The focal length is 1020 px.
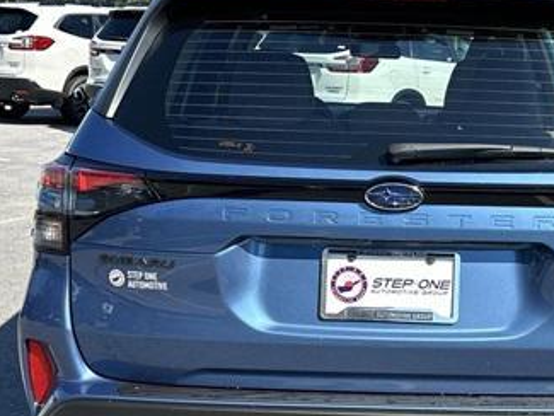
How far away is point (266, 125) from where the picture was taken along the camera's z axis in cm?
273

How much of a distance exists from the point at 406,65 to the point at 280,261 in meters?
0.69

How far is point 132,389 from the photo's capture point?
8.61 feet

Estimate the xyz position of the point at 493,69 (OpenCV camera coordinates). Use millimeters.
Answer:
(599, -386, 2794)

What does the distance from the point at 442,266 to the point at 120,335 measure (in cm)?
84

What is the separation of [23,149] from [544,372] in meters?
12.3

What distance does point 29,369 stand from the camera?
2.82m

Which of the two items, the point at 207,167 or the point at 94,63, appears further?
the point at 94,63

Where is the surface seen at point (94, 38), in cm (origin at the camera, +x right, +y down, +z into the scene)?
(-263, -246, 1529)

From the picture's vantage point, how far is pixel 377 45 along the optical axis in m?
2.84

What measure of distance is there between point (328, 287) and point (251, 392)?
331 millimetres

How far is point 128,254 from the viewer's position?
265 centimetres

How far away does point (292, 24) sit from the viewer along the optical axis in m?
2.84

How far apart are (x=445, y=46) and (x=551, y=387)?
98cm

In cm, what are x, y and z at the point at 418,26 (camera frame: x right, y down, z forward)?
(39, -50, 282)

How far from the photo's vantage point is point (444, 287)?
8.37ft

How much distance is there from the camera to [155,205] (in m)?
2.63

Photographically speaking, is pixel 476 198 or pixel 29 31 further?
pixel 29 31

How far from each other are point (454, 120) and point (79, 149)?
998 mm

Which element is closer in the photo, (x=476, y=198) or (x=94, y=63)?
(x=476, y=198)

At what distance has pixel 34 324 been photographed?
276 cm
